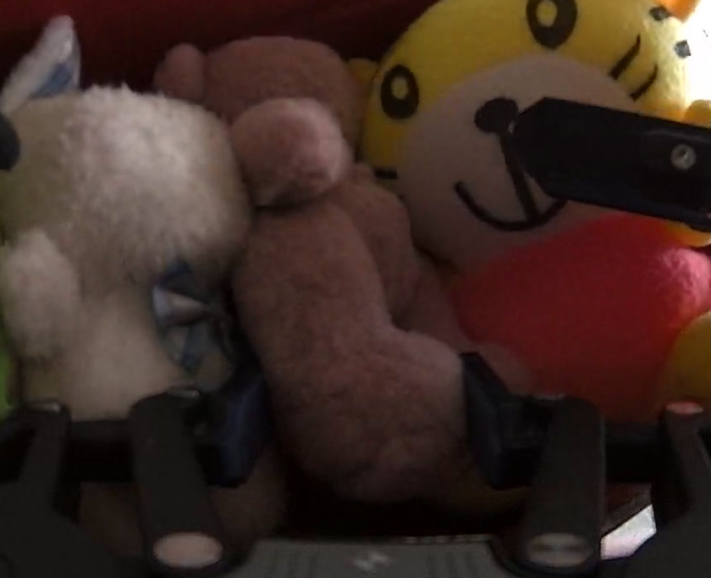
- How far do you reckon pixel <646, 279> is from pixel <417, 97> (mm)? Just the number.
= 87
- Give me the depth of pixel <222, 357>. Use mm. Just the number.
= 138
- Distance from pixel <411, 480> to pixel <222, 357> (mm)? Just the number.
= 49
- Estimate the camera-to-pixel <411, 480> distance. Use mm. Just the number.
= 128
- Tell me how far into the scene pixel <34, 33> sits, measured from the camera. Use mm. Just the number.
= 166
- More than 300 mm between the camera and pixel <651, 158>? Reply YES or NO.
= NO
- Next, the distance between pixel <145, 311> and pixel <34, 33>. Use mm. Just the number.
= 105
